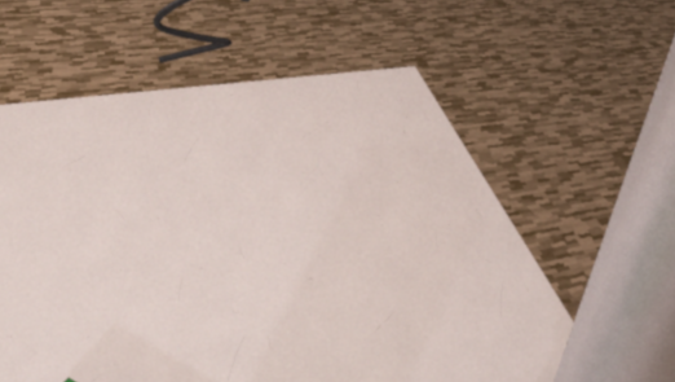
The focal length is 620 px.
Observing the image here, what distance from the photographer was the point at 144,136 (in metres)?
0.743

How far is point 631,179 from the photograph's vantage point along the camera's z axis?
0.841 feet

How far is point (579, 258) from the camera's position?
1.517 meters

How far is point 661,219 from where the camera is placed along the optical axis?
24.2cm

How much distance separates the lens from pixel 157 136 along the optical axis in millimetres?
746

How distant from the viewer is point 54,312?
575 millimetres

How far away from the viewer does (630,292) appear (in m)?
0.269

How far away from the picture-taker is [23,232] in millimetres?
631

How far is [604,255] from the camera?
28.5 cm
